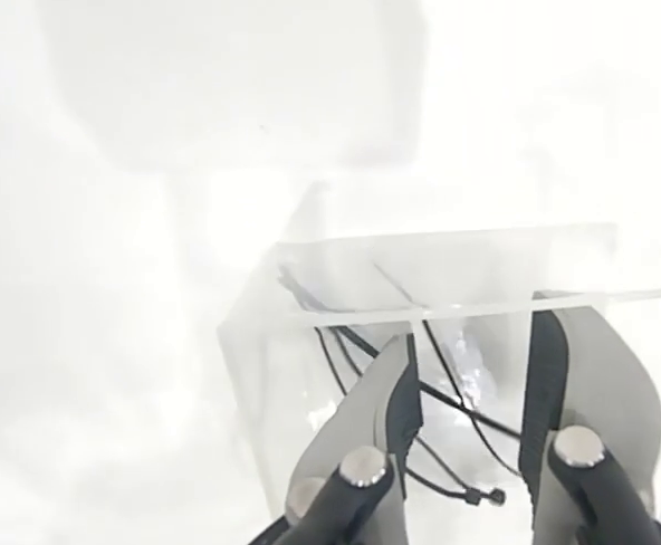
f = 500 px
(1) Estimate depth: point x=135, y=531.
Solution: roughly 163mm
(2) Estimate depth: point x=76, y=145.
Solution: roughly 125mm
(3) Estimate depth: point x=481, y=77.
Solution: roughly 110mm
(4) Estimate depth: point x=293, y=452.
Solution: roughly 149mm
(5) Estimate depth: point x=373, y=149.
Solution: roughly 118mm
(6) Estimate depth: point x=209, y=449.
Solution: roughly 151mm
